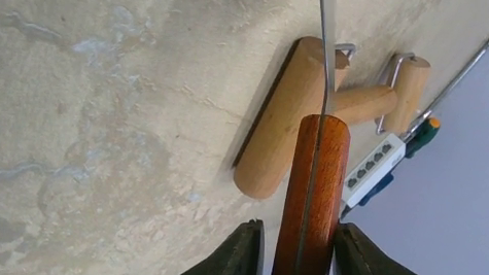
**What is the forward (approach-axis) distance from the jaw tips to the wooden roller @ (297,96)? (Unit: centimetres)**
9.4 centimetres.

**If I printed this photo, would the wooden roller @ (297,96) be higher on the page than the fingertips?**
Yep.

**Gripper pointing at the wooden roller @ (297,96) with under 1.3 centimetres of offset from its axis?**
Nope.

